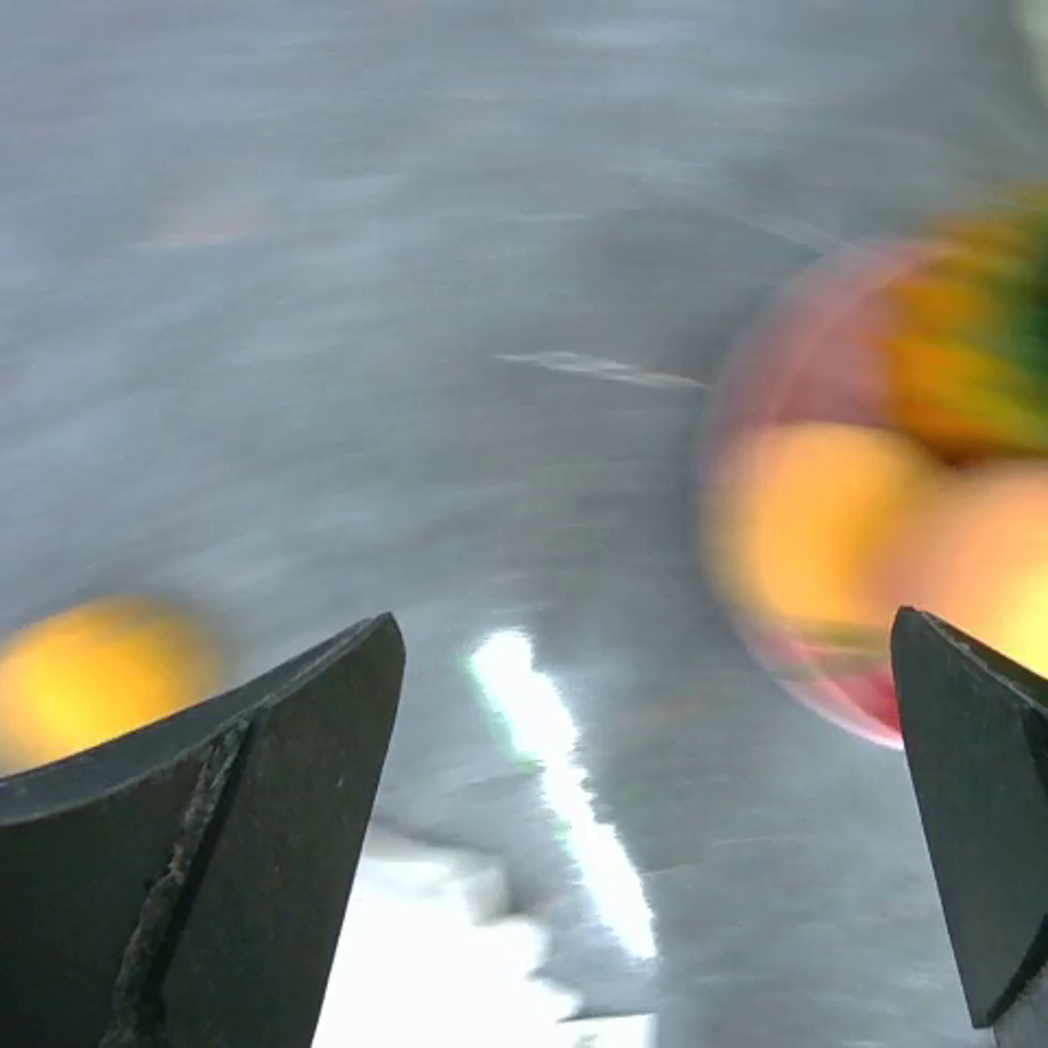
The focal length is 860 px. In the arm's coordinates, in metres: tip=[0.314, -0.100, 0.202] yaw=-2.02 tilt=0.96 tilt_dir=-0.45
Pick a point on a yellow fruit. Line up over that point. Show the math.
Yellow fruit: pixel (114, 664)
Spot straight below the gripper: (648, 610)
Error right in the image ≈ -0.196 m
Error up in the image ≈ -0.019 m
Image right, in the arm's axes = (cos(yaw), sin(yaw)) = (cos(-2.02), sin(-2.02)) = (-0.434, -0.901)
Image up, in the arm's axes = (-sin(yaw), cos(yaw)) = (0.901, -0.434)
Move = error right × image right + error up × image up = -0.196 × (-0.434, -0.901) + (-0.019) × (0.901, -0.434) = (0.068, 0.185) m
New position = tip + move = (0.314, -0.100) + (0.068, 0.185) = (0.382, 0.085) m
Distance to move = √(0.068² + 0.185²) = 0.197 m
Already lined up (within 0.02 m)? 0.197 ≥ 0.02, so no
